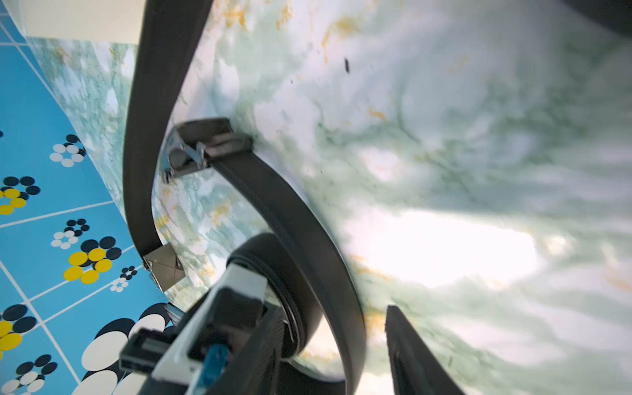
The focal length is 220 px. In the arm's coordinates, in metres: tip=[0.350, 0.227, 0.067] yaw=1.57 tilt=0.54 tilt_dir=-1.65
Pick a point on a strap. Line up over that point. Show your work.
Strap: pixel (174, 21)
Where the gripper would land: (376, 244)
Offset right in the image ≈ -0.143 m
Offset up in the image ≈ 0.121 m
Image right, in the arm's axes = (cos(yaw), sin(yaw)) = (cos(1.57), sin(1.57)) = (0.001, 1.000)
Image up, in the arm's axes = (-sin(yaw), cos(yaw)) = (-1.000, 0.001)
Move = offset right × image right + offset up × image up = -0.143 × (0.001, 1.000) + 0.121 × (-1.000, 0.001) = (-0.121, -0.143) m
Goal = tip + move = (0.350, 0.227) + (-0.121, -0.143) = (0.229, 0.084) m
Distance to move = √((-0.121)² + (-0.143)²) = 0.187 m
Already lined up (within 0.02 m)? 0.187 ≥ 0.02, so no
